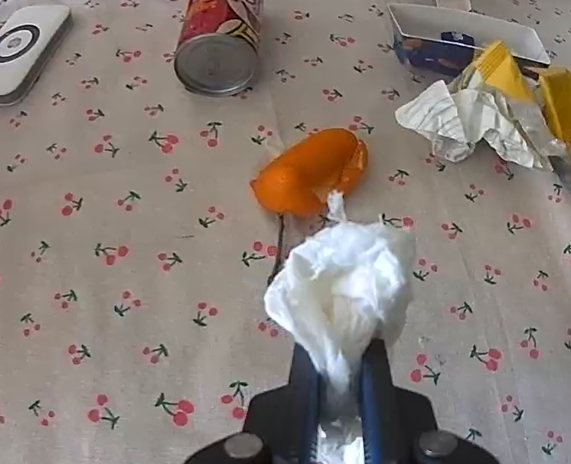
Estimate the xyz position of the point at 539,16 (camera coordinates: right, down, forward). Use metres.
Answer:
(0.229, -0.202, 0.356)

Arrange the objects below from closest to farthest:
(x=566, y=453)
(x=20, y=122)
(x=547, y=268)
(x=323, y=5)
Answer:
(x=566, y=453)
(x=547, y=268)
(x=20, y=122)
(x=323, y=5)

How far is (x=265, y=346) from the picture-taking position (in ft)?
0.707

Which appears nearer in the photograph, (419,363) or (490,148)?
(419,363)

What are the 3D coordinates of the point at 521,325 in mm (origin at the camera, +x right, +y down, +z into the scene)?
(125, 50, 225)

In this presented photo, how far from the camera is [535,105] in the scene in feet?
0.705

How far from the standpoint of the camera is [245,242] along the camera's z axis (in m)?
0.241

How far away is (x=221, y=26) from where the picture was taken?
0.249 meters

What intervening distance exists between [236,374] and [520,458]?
0.477ft

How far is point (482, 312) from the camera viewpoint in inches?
8.97

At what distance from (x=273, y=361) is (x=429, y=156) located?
0.154 meters

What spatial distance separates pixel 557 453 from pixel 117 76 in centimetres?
34.6

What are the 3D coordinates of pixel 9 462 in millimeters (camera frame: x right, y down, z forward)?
(-136, 108, 178)

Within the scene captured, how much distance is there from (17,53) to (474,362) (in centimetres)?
35.2

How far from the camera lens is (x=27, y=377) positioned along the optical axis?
0.653 feet

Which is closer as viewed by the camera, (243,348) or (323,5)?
(243,348)

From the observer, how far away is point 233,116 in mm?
277

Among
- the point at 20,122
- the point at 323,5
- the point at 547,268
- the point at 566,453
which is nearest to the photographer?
the point at 566,453

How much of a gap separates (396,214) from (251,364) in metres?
0.113

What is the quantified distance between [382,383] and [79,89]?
0.919 feet

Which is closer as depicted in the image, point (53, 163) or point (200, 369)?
point (200, 369)

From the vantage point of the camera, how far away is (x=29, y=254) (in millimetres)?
230

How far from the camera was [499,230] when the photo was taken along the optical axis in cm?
25.2
